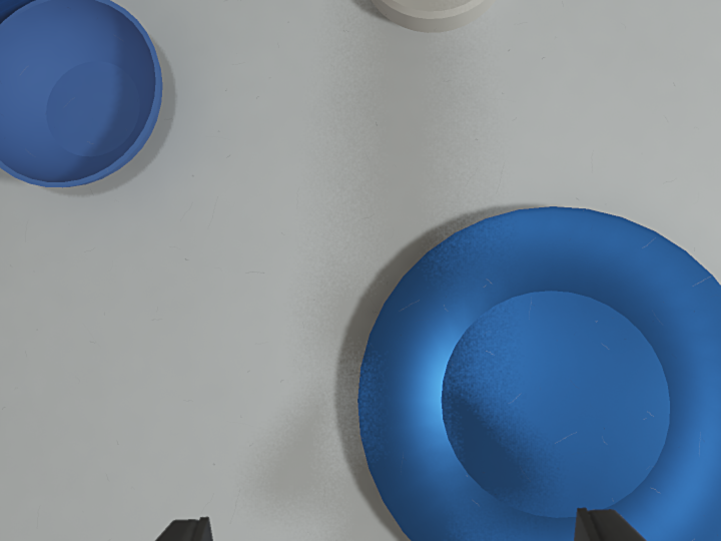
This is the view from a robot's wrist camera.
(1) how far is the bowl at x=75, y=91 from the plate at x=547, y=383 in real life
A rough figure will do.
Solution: 34 cm
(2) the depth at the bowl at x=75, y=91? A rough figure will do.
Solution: 40 cm
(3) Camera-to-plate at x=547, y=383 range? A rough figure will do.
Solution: 35 cm
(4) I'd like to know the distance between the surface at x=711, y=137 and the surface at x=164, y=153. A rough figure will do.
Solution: 32 cm
